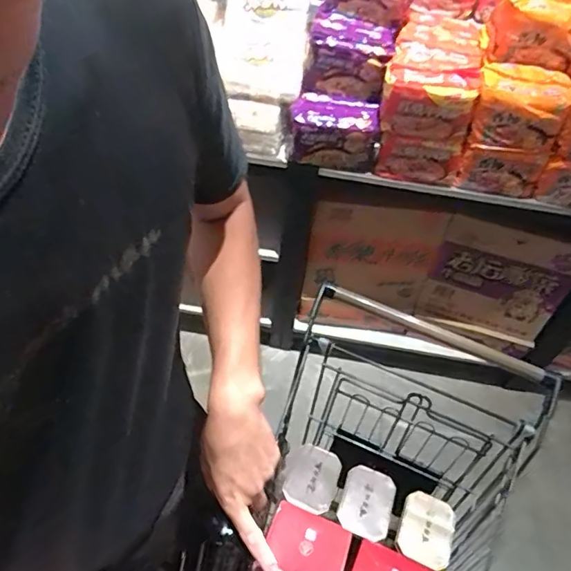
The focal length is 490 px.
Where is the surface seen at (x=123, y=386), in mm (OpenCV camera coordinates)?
(-126, 79, 381)

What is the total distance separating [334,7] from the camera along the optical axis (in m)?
1.207

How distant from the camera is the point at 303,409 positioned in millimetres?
993

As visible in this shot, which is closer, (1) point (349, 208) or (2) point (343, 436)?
(2) point (343, 436)

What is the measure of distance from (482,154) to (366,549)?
2.755ft

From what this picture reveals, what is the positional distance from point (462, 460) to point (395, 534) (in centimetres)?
18.0

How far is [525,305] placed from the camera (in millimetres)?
1451

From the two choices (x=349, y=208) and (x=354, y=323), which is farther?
(x=354, y=323)

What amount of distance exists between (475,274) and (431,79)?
614 mm

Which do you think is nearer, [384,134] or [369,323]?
[384,134]

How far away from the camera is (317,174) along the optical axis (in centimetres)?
121.4

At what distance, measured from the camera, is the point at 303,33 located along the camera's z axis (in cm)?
122.0

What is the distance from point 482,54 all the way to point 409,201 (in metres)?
0.366

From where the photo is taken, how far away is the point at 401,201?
4.149ft

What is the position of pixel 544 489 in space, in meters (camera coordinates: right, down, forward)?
(0.767, 0.603, 1.455)

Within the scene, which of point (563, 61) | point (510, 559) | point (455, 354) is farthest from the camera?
point (455, 354)

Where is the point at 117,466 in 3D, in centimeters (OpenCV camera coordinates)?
(-14.6, 15.8, 42.7)

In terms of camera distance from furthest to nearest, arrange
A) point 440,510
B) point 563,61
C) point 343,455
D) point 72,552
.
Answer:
point 563,61
point 343,455
point 440,510
point 72,552

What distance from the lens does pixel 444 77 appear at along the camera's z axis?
3.398 feet

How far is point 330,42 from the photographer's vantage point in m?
1.104

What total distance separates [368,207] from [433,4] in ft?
1.776

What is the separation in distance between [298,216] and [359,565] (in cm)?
81.7

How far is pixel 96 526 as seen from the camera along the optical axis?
0.430 m
